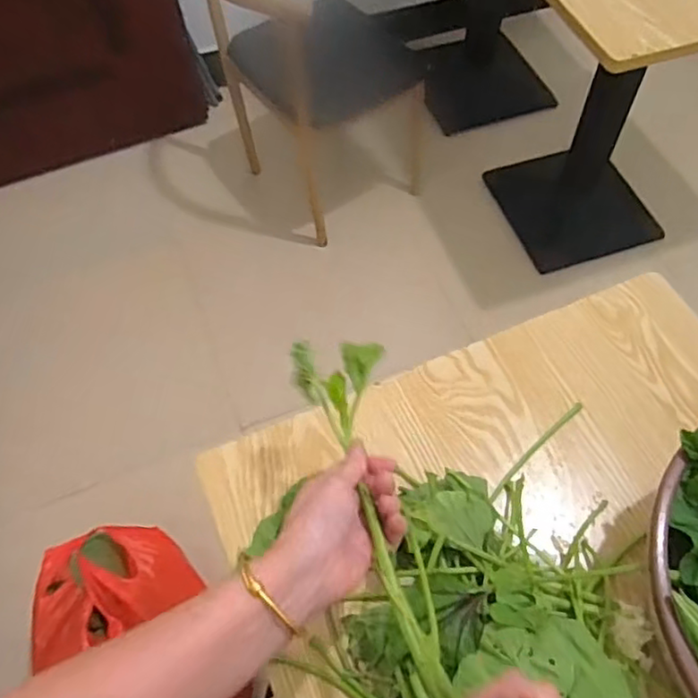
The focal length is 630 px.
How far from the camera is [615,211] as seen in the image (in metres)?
1.60

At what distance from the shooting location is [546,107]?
1.89m

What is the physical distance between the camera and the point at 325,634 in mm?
572

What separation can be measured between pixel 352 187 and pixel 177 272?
0.51 m

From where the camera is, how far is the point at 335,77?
153.0 cm

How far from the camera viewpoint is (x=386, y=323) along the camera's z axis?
1.67 metres

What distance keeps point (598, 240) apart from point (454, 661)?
1.36 metres

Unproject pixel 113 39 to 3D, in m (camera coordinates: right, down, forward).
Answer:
(-0.581, -0.773, 1.651)

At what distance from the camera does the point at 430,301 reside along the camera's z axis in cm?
165.3

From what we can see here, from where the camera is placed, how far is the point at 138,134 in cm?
181.3

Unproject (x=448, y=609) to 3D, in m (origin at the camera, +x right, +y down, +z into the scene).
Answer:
(0.083, 0.214, 0.512)

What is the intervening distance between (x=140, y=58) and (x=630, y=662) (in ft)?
5.72

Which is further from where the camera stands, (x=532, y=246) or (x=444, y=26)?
(x=444, y=26)

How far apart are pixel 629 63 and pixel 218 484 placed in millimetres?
866

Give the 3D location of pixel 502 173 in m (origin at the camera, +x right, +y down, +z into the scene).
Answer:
(0.434, -0.492, 1.731)

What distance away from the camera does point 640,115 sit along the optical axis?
6.710ft

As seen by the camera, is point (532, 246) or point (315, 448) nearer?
point (315, 448)

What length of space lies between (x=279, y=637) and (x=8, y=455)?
1.42 meters

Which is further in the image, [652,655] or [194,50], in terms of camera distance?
[194,50]

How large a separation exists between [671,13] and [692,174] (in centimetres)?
116.0

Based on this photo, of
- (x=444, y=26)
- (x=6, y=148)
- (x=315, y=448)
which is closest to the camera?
(x=315, y=448)

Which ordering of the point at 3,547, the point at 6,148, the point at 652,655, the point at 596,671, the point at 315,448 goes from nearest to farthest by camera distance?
the point at 596,671, the point at 652,655, the point at 315,448, the point at 3,547, the point at 6,148

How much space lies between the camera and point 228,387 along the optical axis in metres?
1.66
